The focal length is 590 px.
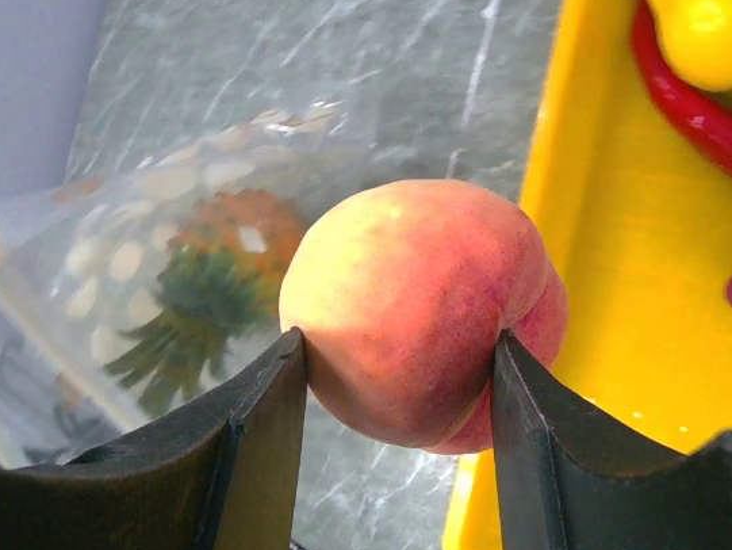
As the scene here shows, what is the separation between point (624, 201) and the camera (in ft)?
1.09

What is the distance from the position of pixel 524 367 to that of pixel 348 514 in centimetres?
36.0

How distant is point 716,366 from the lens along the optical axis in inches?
11.65

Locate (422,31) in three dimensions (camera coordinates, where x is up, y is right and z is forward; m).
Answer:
(0.181, 0.043, 0.434)

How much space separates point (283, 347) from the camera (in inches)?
5.18

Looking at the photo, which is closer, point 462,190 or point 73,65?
point 462,190

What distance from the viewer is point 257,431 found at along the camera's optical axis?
3.71 inches

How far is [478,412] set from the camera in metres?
0.14

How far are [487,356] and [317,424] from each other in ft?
1.12

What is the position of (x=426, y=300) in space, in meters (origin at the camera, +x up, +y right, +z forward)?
(-0.005, 0.014, 0.127)

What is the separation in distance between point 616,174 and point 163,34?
501mm

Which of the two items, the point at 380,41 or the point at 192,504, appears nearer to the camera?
the point at 192,504

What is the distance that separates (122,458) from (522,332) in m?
0.10

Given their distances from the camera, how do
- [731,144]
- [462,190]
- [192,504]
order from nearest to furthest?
[192,504] → [462,190] → [731,144]

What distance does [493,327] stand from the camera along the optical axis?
5.21 inches

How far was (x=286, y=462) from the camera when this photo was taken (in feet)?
0.38

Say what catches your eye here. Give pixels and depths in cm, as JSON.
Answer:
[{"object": "yellow tray", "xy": [656, 343], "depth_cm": 31.5}, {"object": "orange round fruit", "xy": [418, 302], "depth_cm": 12.7}, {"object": "lemon", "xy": [731, 6], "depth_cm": 25.4}]

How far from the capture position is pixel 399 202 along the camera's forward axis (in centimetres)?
14.2
